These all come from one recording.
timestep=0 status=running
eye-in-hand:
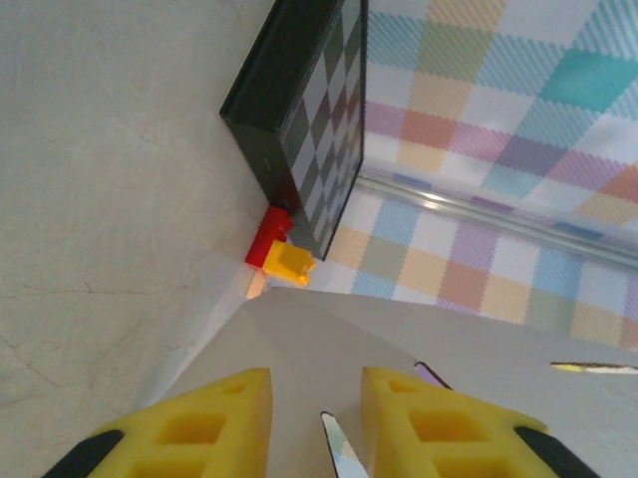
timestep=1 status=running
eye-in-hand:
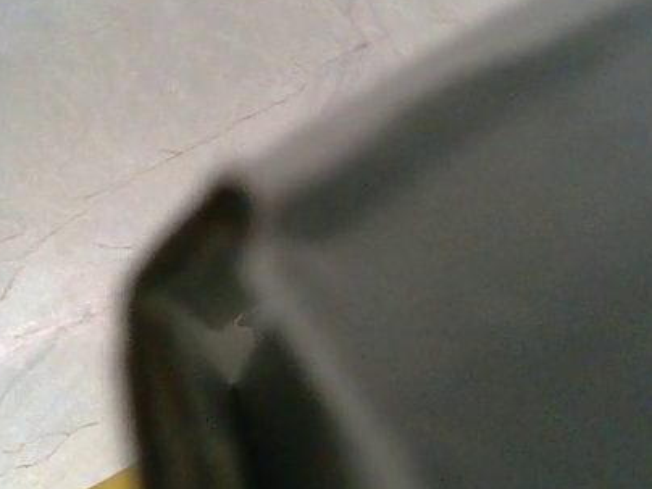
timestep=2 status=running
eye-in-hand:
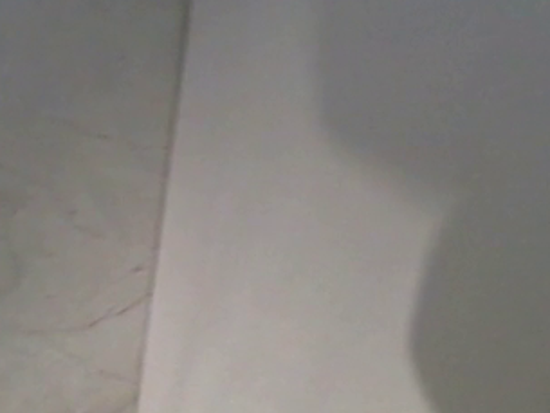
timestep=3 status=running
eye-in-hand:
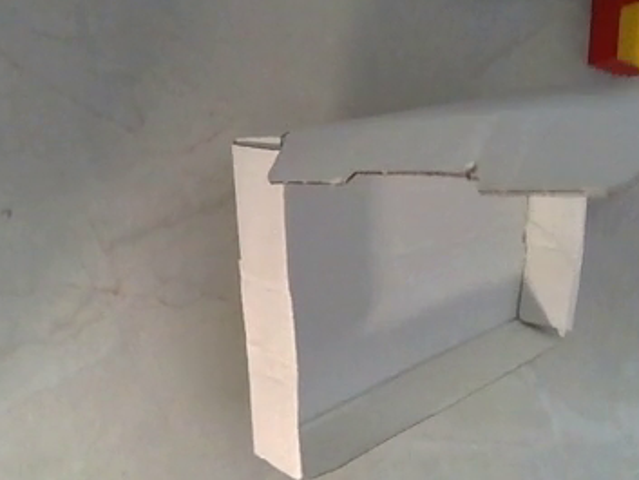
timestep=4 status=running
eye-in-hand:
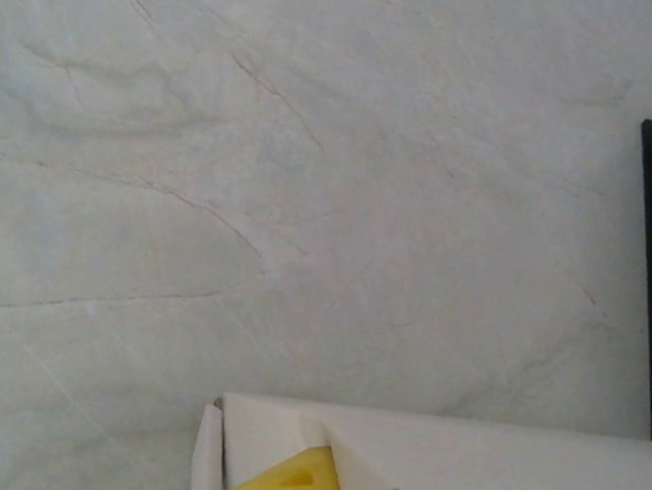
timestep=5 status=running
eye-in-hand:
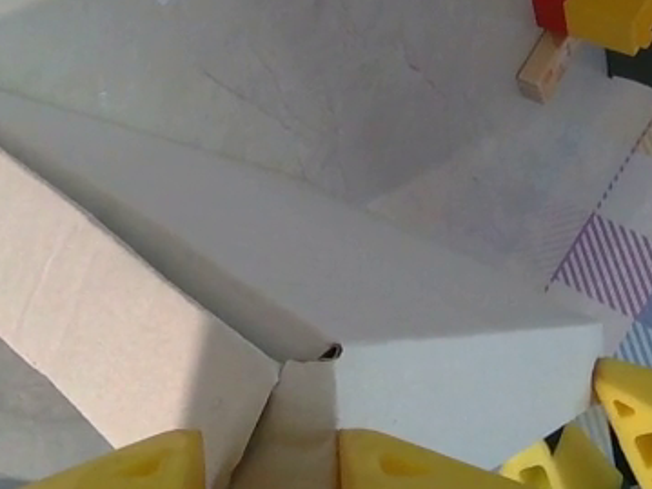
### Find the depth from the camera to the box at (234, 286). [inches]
4.3 inches

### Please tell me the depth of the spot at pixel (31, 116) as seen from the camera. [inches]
6.6 inches

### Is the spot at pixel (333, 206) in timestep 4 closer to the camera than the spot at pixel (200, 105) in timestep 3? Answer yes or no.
Yes

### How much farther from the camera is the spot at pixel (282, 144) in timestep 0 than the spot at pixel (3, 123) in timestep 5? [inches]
4.4 inches

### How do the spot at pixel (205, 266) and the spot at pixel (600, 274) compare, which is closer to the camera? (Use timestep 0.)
The spot at pixel (205, 266)

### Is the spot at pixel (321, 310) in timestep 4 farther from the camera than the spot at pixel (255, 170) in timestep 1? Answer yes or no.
No

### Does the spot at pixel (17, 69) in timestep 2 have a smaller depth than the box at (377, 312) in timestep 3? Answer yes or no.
Yes

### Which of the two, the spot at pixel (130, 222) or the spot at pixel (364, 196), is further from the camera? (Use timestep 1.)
The spot at pixel (130, 222)

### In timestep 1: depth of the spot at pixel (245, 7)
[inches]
9.2 inches

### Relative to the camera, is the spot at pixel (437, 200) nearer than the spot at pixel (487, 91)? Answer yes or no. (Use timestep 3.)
Yes

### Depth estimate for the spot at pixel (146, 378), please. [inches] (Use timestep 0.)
10.8 inches

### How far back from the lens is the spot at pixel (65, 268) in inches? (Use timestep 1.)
8.8 inches

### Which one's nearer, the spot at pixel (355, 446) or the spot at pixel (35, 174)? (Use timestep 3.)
The spot at pixel (35, 174)

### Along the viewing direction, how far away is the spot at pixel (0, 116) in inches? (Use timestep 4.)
7.5 inches

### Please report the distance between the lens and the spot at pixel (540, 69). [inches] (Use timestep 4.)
11.5 inches

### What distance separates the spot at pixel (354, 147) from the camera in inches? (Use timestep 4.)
9.4 inches

